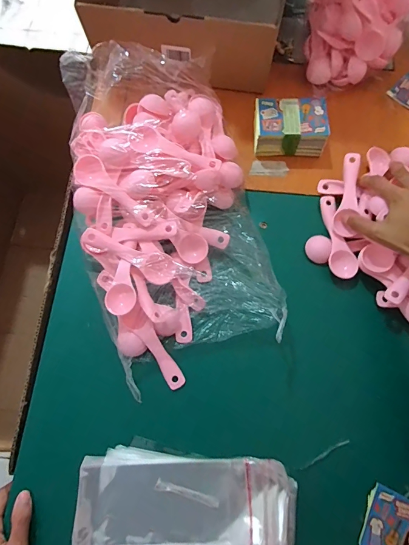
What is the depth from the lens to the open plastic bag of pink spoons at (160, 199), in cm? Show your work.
Opposite edges: (65, 51), (179, 389)
True size across the view ≈ 42.2 cm
Apparent size = √((179 − 65)² + (389 − 51)²) = 357 px
Focal length ≈ 340 px
Distance from the camera = focal length × true size ÷ apparent size = 340 × 42.2 ÷ 357 = 40.2 cm
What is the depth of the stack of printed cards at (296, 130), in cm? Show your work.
Opposite edges: (254, 127), (330, 127)
True size across the view ≈ 10.4 cm
Apparent size = 330 − 254 = 76 px
Distance from the camera = focal length × true size ÷ apparent size = 340 × 10.4 ÷ 76 = 46.5 cm
